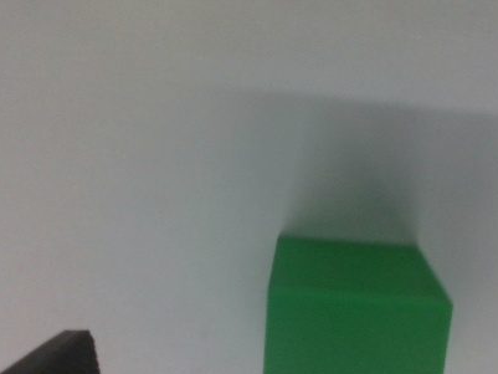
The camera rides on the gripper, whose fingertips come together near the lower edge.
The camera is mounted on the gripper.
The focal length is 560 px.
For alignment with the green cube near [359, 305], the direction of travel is right.
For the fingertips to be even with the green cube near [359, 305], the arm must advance 3.0 cm.
